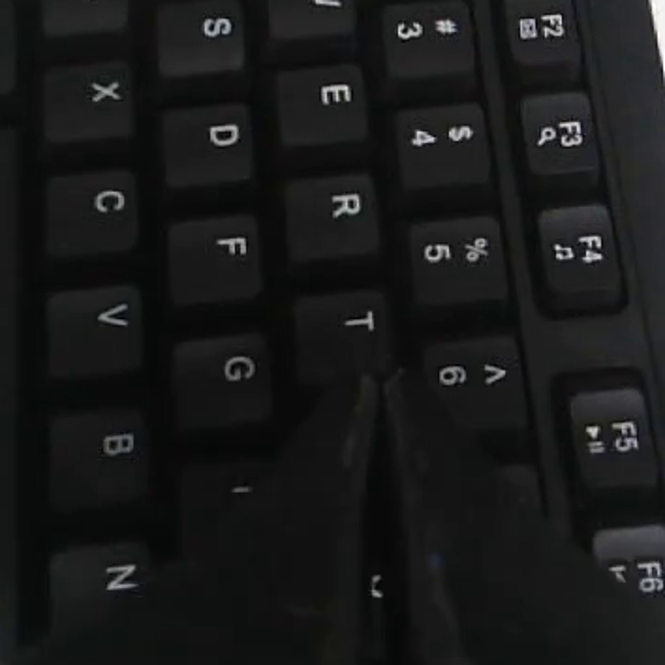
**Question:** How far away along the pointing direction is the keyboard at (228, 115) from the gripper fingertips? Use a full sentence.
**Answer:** Along the gripper's pointing direction, the keyboard at (228, 115) lies ahead of the fingertips by 4.8 cm.

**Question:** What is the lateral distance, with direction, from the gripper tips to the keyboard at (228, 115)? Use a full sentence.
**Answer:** To line the gripper up with the keyboard at (228, 115), it needs to move 2.4 cm left.

